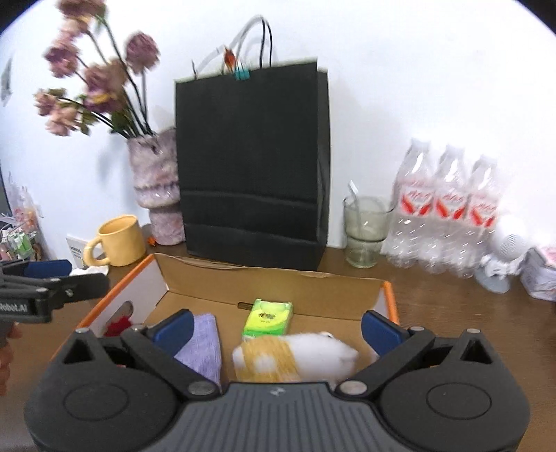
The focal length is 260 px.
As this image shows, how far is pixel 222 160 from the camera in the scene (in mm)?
381

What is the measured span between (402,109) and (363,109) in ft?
0.216

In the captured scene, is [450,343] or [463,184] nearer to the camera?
[450,343]

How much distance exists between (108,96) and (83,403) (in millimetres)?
439

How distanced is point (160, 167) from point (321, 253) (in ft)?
1.106

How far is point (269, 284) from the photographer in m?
0.328

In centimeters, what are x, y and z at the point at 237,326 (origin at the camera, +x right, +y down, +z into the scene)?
(-5.4, 9.9, 32.6)

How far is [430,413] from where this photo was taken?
4.1cm

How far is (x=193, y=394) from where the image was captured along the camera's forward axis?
0.052 meters

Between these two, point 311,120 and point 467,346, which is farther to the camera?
point 311,120

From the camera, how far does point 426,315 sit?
12.67 inches

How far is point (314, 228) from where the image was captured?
37.4 centimetres

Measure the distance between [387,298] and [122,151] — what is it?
72.4 centimetres

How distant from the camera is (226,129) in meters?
0.356

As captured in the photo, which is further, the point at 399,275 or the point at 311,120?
the point at 399,275

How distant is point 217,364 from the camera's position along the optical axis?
255mm

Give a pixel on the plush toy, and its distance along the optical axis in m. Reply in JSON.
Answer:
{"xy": [295, 355], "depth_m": 0.224}

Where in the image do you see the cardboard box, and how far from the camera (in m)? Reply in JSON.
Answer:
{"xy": [222, 278], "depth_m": 0.343}

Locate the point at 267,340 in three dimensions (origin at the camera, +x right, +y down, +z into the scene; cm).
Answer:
(-1.1, 8.4, 23.3)
